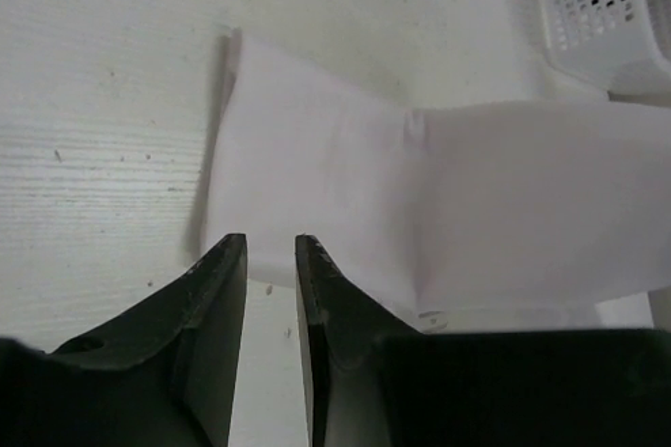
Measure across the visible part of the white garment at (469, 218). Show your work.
Actual span ≈ 13.0 cm
Edge pixels: (455, 309), (488, 105)
Span in the image = √((488 - 455)² + (309 - 105)²) = 207 px
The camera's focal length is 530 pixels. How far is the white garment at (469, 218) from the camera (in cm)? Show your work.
Depth = focal length · actual span / span in the image = 530 · 13.0 / 207 = 33.3 cm
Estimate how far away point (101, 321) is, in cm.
23.6
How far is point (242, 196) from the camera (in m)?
0.295
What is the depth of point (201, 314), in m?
0.090
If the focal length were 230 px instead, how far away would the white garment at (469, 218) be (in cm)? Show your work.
Depth = focal length · actual span / span in the image = 230 · 13.0 / 207 = 14.4 cm
